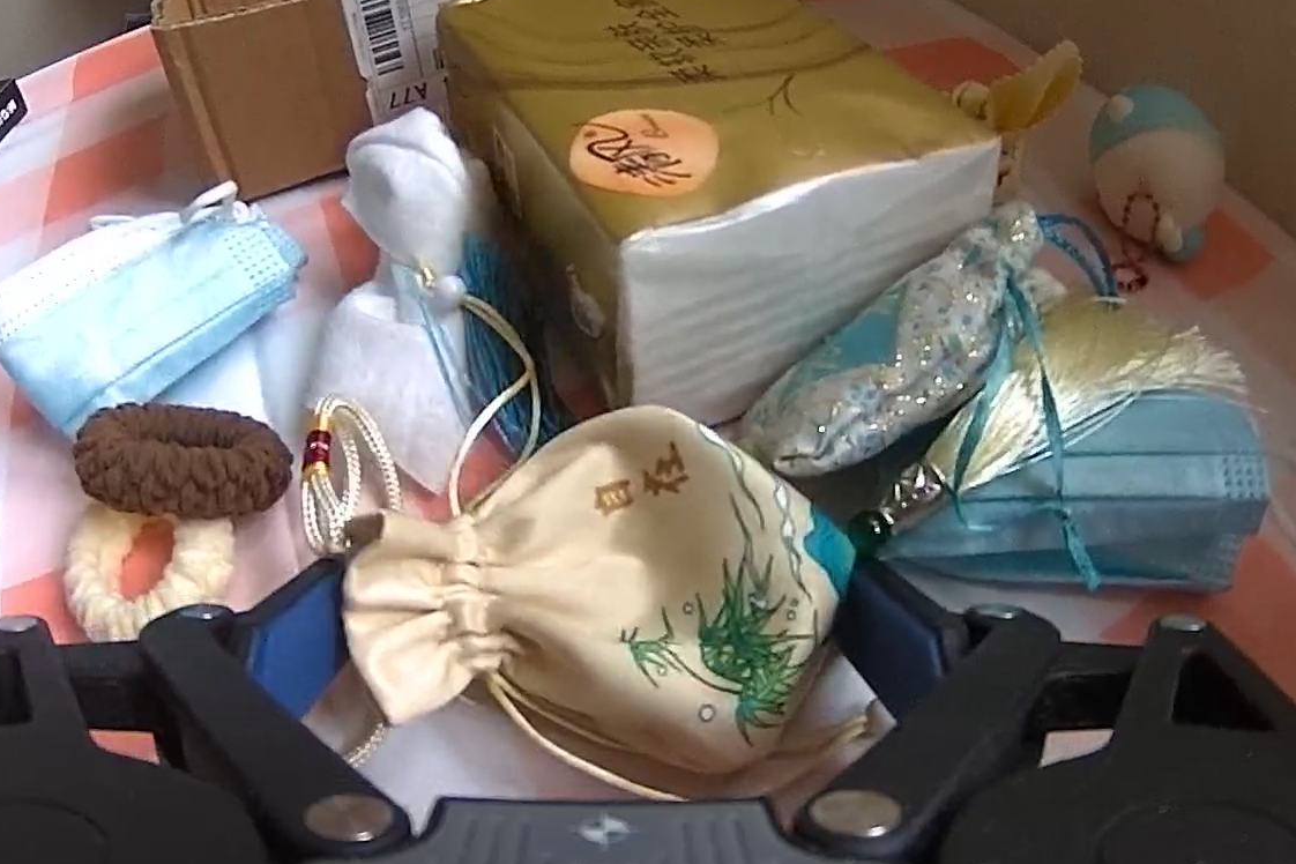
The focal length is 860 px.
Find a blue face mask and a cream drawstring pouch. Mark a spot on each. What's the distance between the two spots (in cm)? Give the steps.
Blue face mask: pixel (140, 305), depth ~ 19.0 cm
Cream drawstring pouch: pixel (612, 602), depth ~ 13.0 cm
Gap in the image plane ~ 12.6 cm
Depth gap = 19.0 - 13.0 = 6.0 cm
Straight-line distance = sqrt(gap in the image plane**2 + depth gap**2) = sqrt(12.6**2 + 6.0**2) = 14.0 cm
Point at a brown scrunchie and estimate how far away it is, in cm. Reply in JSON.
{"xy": [180, 457], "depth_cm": 15.9}
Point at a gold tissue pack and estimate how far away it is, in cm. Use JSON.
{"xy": [706, 161], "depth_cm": 16.3}
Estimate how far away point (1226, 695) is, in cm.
7.0
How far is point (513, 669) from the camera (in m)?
0.13
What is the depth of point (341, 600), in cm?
12.5
